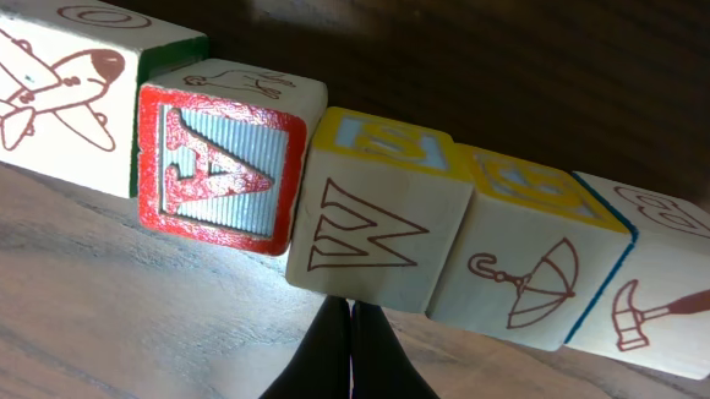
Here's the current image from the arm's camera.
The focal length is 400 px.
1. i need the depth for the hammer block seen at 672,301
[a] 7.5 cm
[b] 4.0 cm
[a] 7.5 cm
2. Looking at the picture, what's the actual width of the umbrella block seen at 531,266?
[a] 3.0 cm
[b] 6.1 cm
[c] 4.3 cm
[a] 3.0 cm
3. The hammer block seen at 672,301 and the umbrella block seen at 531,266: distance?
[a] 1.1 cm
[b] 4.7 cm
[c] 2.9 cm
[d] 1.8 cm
[c] 2.9 cm
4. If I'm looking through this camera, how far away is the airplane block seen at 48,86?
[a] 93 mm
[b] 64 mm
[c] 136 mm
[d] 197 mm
[b] 64 mm
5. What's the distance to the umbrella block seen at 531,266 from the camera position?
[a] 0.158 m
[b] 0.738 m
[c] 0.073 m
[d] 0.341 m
[c] 0.073 m
